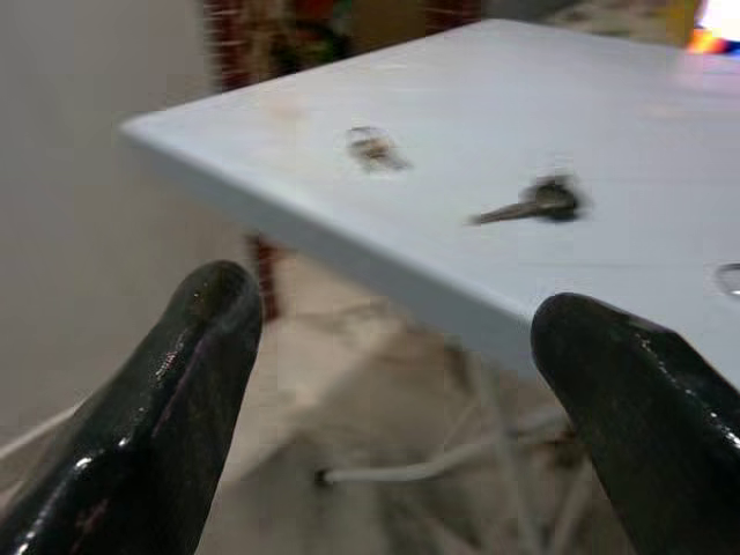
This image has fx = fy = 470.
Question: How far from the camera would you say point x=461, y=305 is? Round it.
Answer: 0.26 m.

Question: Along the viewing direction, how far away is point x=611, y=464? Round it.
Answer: 0.08 m.

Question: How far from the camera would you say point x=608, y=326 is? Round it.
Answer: 0.08 m.

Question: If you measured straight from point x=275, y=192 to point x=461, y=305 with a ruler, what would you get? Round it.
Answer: 0.17 m.

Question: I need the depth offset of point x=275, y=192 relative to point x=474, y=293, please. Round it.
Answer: 0.09 m.

